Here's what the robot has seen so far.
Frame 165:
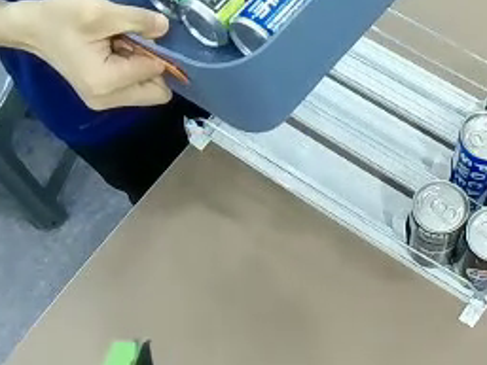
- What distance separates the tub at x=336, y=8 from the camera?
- about 49.7 centimeters
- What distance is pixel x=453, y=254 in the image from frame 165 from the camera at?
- about 65.7 centimeters
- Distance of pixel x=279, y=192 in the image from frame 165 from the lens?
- about 75.5 centimeters
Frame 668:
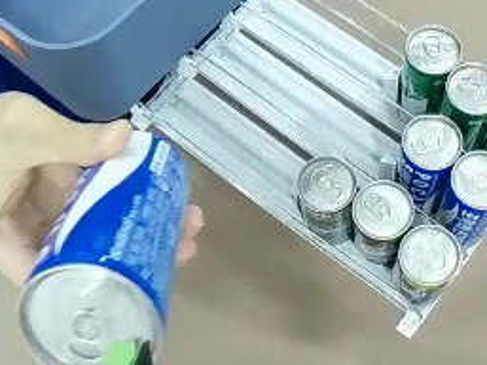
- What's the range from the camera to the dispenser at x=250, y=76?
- about 75.2 centimeters
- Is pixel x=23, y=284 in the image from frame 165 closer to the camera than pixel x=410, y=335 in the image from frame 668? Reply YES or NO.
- NO
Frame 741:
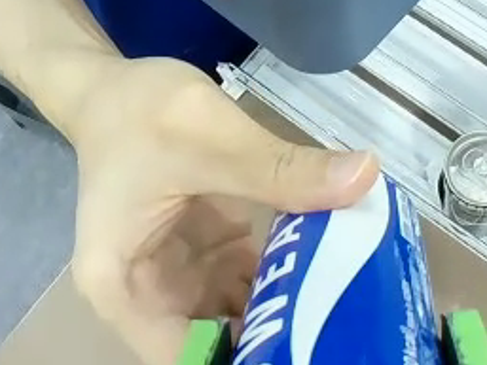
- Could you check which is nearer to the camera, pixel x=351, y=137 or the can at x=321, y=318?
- the can at x=321, y=318
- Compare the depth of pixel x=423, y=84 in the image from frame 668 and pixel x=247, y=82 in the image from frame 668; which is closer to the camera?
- pixel x=423, y=84 in the image from frame 668
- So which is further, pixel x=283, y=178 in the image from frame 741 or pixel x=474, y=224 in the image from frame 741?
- pixel x=474, y=224 in the image from frame 741
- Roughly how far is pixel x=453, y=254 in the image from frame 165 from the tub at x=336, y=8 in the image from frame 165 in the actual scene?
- about 29.5 centimeters
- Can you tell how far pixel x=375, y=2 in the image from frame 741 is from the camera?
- about 29.6 centimeters
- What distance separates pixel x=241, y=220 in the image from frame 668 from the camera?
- about 70.5 centimeters
